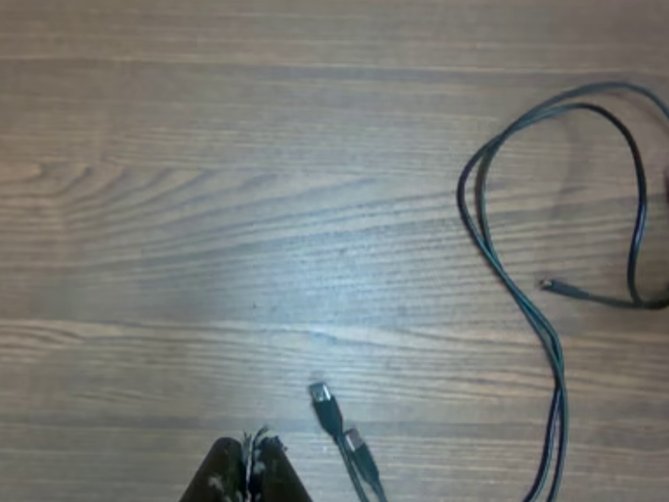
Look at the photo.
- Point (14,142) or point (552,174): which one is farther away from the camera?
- point (552,174)
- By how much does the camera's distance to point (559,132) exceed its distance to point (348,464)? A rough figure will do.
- 7 cm
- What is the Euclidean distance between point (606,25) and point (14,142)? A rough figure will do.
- 51 cm
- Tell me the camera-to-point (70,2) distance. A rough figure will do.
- 45 cm
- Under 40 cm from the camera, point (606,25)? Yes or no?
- no
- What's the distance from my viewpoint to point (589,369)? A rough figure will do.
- 48 cm
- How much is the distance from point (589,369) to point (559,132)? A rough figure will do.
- 20 cm
